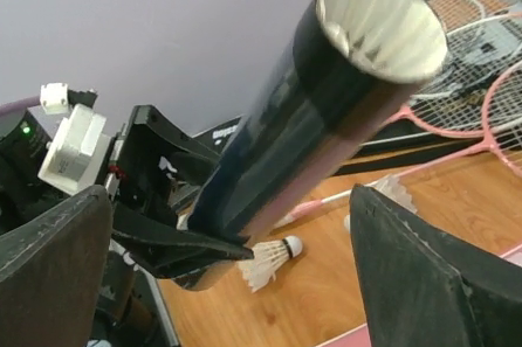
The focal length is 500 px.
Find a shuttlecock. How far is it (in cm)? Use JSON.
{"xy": [255, 275], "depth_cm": 60.7}
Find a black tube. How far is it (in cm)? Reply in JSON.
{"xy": [362, 57], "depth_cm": 21.3}
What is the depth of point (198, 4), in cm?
80.3
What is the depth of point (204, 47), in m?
0.84
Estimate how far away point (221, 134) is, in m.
0.88
